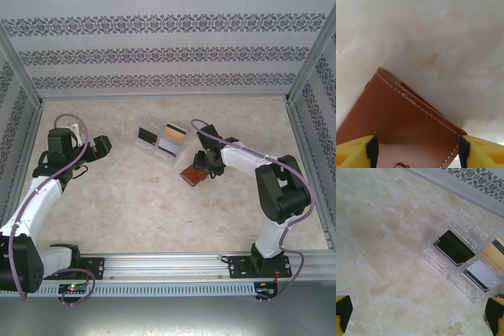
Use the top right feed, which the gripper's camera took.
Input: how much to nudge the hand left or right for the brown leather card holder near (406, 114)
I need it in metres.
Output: 0.008 metres to the left
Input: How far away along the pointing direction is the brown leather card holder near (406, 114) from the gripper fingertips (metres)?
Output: 0.013 metres
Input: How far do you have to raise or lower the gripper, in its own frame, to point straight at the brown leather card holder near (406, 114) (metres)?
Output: 0.011 metres up
